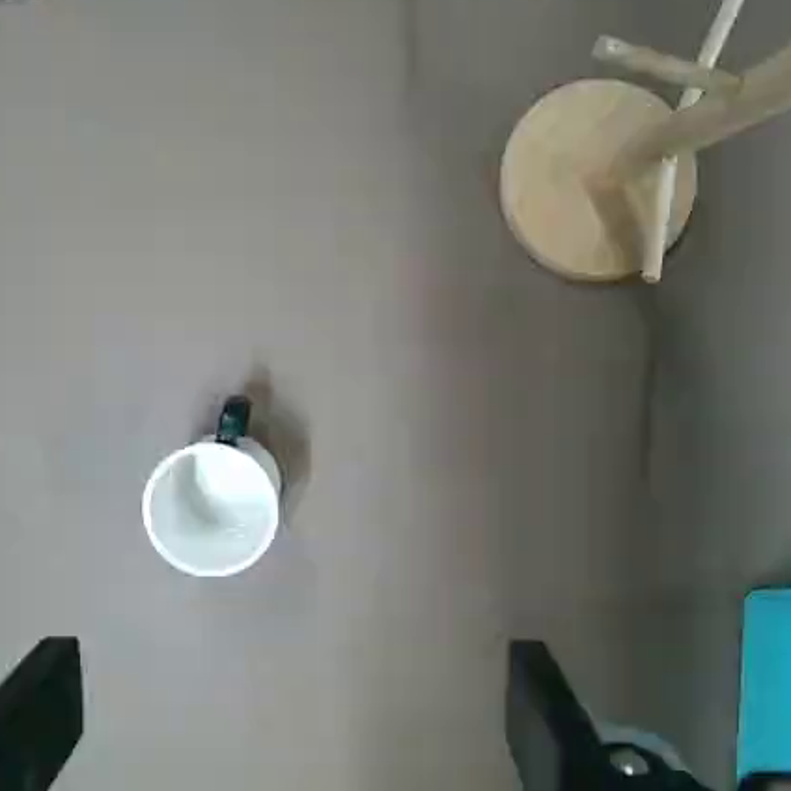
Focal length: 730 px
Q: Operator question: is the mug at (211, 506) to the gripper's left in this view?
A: Yep.
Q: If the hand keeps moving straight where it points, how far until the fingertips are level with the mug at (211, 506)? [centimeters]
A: Roughly 43.0 cm ahead of the tips.
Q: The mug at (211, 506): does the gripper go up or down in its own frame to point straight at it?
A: It's down in the gripper's frame.
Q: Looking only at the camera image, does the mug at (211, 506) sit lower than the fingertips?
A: Nope.
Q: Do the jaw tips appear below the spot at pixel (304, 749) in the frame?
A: Nope.
